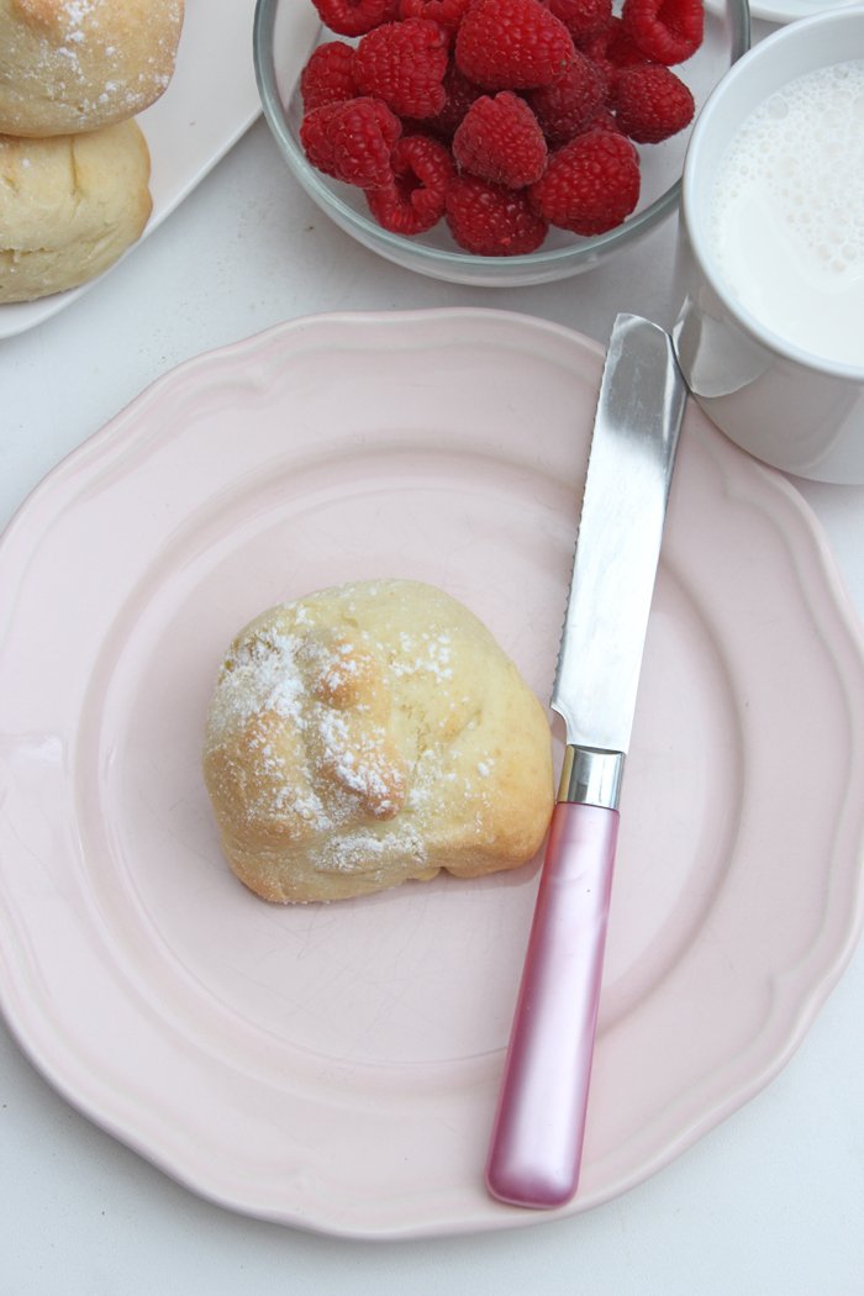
Q1. How far is the butter knife from where the picture was taken? Give it in centimetres. Round it. Answer in JSON.
A1. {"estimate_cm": 49}

Q2. How far is the bread roll at x=372, y=747 from where the picture was taken? Give it in centimetres. Round it. Answer in JSON.
A2. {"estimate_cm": 46}

Q3. How far is the pink knife handle from where the picture was taken? Give it in centimetres. Round it. Answer in JSON.
A3. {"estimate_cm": 46}

Q4. How far is the raspberry at x=590, y=183 from where the picture was taken? Give it in centimetres. Round it. Answer in JSON.
A4. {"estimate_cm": 49}

Q5. Estimate the raspberry at x=590, y=183's real width, not how big it looks in the image. Give it in centimetres. Round it. Answer in JSON.
A5. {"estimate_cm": 2}

